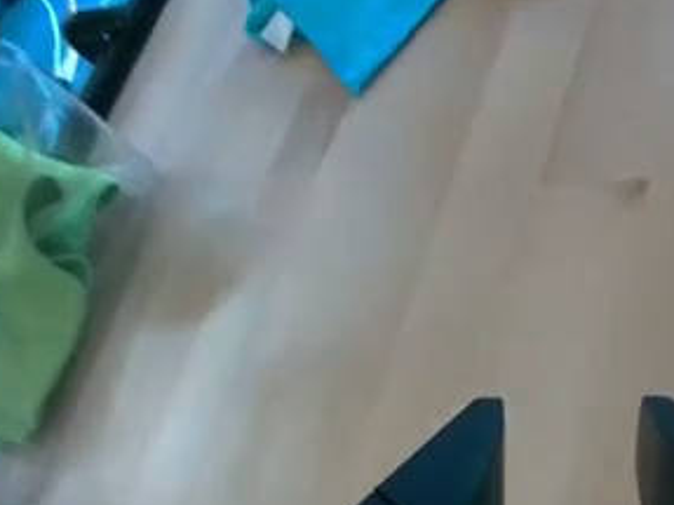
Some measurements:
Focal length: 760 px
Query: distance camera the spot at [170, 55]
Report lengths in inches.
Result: The depth of the spot at [170, 55] is 24.4 in.
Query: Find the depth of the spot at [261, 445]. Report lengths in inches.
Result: From the viewpoint of this photo, the spot at [261, 445] is 13.4 in away.
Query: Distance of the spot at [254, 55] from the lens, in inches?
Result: The spot at [254, 55] sits 20.7 in from the camera.
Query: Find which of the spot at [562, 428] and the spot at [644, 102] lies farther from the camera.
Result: In terms of distance to the camera, between the spot at [562, 428] and the spot at [644, 102] the larger belongs to the spot at [644, 102].
